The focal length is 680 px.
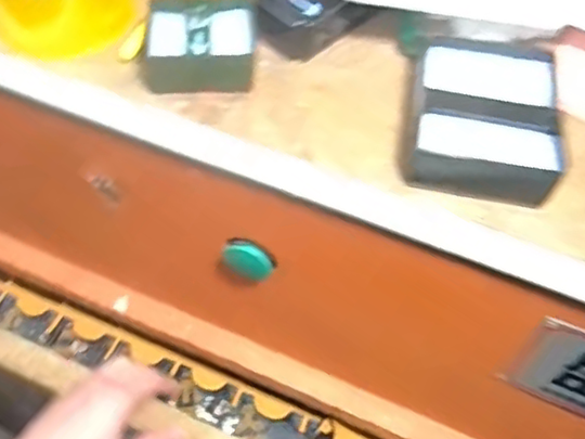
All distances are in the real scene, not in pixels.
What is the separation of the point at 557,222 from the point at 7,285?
56.3 centimetres

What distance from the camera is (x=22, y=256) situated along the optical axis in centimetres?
68.0

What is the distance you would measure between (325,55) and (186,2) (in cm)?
11.0

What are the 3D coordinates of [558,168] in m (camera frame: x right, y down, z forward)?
(0.155, -0.030, 0.424)

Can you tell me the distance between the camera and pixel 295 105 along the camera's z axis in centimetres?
48.0

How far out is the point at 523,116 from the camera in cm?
45.5

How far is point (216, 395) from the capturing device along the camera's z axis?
2.277 feet

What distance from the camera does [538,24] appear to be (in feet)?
1.722

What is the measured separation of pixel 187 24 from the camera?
479 millimetres

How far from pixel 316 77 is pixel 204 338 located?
0.955ft

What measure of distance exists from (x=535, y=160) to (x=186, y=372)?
42.5cm

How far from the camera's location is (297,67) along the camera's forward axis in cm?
50.1

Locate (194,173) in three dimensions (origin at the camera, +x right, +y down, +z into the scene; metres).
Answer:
(-0.100, -0.046, 0.676)

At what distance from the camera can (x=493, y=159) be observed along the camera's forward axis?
1.387ft

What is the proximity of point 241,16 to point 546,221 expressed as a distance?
0.247 metres

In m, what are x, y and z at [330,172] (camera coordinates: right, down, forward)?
(0.024, -0.031, 0.451)

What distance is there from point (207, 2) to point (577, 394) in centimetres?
38.4

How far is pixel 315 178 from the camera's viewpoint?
1.467 feet
